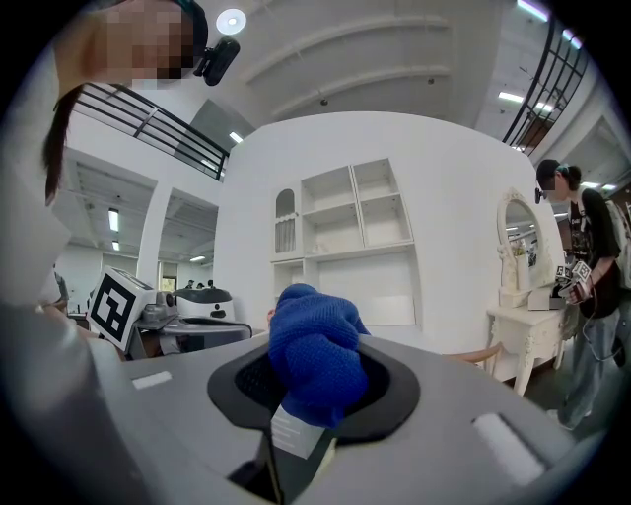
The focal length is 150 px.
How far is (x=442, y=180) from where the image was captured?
89.4 centimetres

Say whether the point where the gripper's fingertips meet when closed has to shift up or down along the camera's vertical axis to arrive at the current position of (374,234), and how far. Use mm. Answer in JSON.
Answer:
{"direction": "up", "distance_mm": 216}

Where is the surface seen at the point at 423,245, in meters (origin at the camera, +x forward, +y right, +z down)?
(0.908, 0.744, -0.073)

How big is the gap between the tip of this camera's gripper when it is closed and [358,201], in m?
0.944

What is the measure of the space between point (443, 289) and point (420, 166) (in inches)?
38.61

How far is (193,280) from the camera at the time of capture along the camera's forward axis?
4.785 m

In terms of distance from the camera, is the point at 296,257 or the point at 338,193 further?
the point at 338,193

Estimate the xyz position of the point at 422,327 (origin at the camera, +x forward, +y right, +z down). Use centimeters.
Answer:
(70.3, 60.9, 41.8)

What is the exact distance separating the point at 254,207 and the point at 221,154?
1.862m

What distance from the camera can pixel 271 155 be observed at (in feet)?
5.416

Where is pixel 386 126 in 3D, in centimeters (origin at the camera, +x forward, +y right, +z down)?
(114.0, 70.8, -130.1)

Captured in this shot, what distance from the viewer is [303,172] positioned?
1.393 meters

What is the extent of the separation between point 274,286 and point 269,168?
1.424 m

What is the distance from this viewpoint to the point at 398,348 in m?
0.068

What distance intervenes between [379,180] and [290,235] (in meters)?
0.863

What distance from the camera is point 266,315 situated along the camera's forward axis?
132.6 cm

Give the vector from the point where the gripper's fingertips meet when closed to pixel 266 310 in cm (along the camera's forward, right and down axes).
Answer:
(122.9, -47.1, 47.0)

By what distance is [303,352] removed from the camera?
0.063 meters

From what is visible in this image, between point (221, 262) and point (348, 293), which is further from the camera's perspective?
point (221, 262)

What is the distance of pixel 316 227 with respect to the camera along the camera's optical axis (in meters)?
1.268

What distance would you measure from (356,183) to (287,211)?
1.800 feet

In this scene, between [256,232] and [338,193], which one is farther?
[256,232]

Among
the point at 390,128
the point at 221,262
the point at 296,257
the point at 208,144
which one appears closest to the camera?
the point at 296,257

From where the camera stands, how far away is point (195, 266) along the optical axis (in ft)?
16.322

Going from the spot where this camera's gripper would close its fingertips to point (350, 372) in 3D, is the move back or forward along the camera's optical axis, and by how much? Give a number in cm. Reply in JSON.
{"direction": "back", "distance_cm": 4.7}

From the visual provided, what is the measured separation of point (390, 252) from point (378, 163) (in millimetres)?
660

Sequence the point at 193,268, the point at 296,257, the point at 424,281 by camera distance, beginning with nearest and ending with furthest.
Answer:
the point at 424,281 < the point at 296,257 < the point at 193,268
